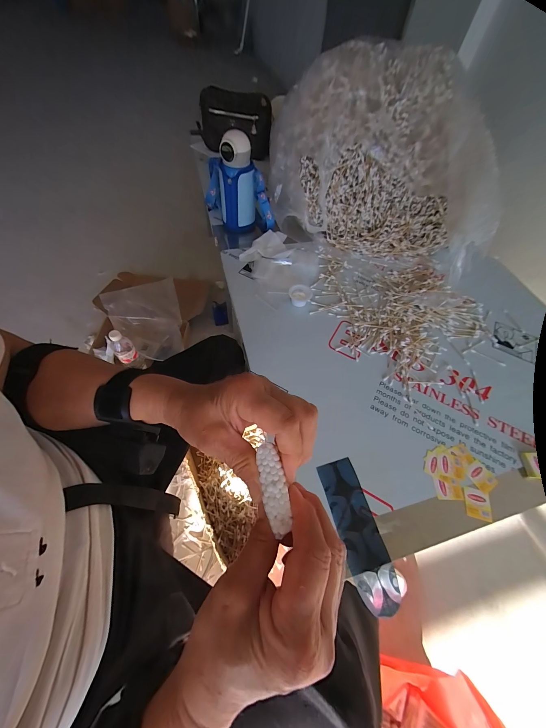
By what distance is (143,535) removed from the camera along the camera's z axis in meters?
0.315

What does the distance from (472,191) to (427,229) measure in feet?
0.441

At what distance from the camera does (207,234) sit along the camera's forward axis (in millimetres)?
1338

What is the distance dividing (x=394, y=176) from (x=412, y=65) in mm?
202

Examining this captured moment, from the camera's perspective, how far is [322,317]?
58.7 centimetres

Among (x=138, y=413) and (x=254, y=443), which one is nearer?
(x=138, y=413)

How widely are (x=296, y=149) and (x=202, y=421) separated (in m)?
0.759

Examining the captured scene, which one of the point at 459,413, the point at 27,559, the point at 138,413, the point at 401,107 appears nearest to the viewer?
the point at 27,559

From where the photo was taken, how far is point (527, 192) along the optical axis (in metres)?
1.033

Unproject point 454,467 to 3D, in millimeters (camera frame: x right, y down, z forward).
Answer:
(307, 175, 434)

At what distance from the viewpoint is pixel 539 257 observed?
98.0cm

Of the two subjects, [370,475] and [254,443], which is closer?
[370,475]

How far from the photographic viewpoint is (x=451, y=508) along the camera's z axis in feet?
1.320

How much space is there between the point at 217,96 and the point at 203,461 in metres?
1.189

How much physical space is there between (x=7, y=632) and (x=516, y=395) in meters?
0.732

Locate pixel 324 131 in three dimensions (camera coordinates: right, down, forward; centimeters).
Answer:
(11.9, -53.5, 59.1)

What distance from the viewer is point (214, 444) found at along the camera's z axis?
0.186m

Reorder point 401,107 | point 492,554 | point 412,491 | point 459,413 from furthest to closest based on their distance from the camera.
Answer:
point 492,554 > point 401,107 > point 459,413 > point 412,491

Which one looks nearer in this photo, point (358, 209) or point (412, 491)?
point (412, 491)

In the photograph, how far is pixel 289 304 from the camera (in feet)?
1.964

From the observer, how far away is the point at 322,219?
690 mm

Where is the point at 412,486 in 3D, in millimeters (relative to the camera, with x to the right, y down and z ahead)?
(226, 199, 415)

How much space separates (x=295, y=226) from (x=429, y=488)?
0.694m
